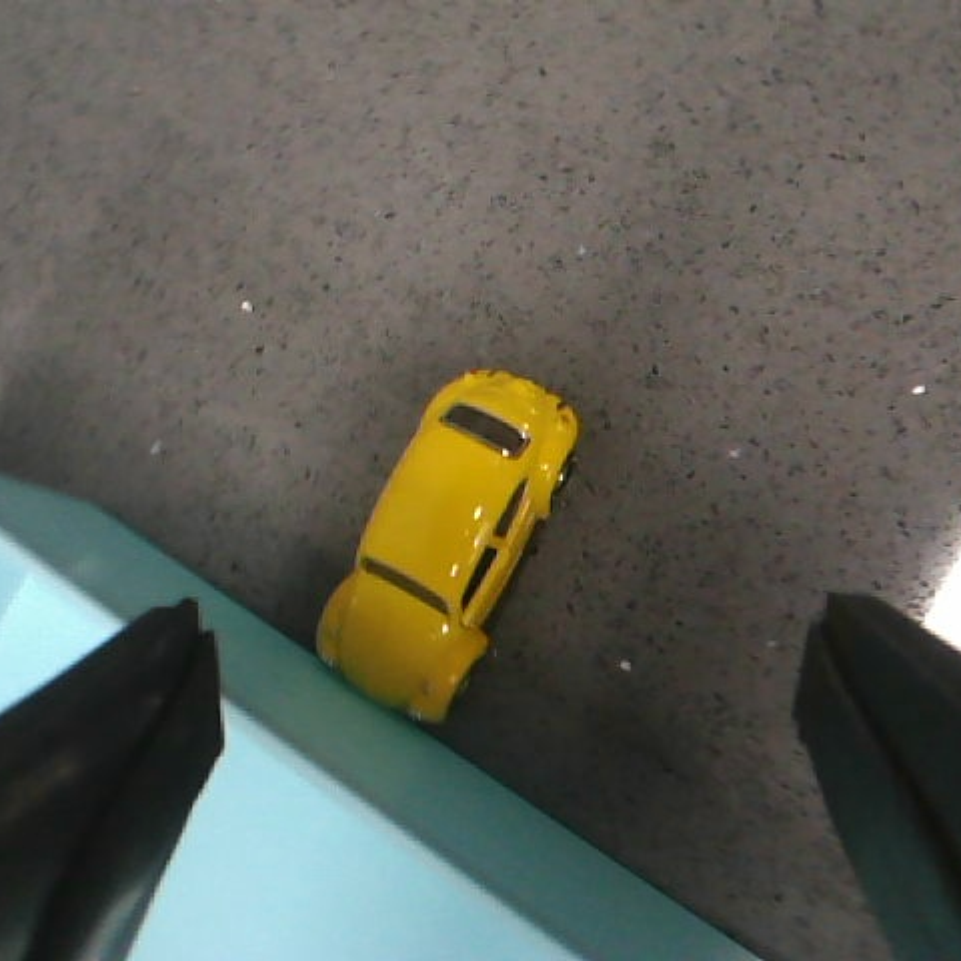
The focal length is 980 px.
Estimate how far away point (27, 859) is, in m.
0.071
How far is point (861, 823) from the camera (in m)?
0.097
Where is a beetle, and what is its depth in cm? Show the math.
Position in the image: (453, 533)
Endpoints: (371, 696), (527, 378)
Apparent size = sqrt((527 - 371)**2 + (696 - 378)**2) = 354 px
Real size ~ 10.6 cm
Depth = focal length * real size / apparent size = 980 * 10.6 / 354 = 29.3 cm
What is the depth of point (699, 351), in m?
0.307
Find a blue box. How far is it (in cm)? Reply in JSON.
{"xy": [303, 851], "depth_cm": 30.4}
